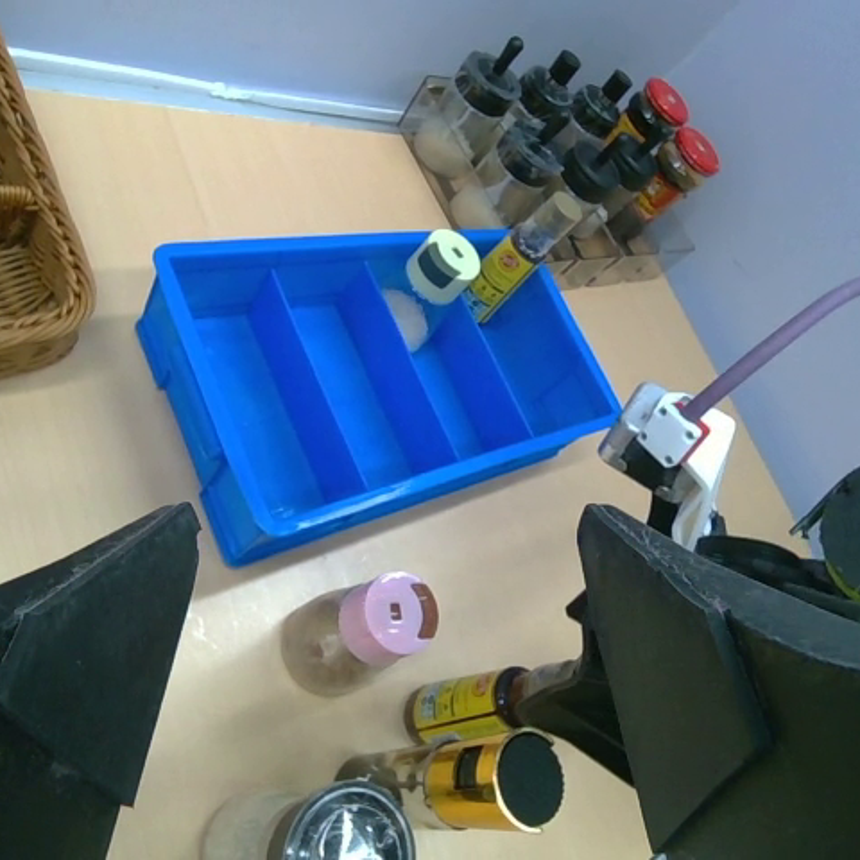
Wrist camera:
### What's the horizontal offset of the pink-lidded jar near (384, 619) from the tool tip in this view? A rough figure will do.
left: 1 cm

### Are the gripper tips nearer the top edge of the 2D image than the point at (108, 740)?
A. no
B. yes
B

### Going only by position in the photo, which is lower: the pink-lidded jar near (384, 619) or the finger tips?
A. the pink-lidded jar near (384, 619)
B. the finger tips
A

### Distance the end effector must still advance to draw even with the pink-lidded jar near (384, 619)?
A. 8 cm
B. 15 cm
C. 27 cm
A

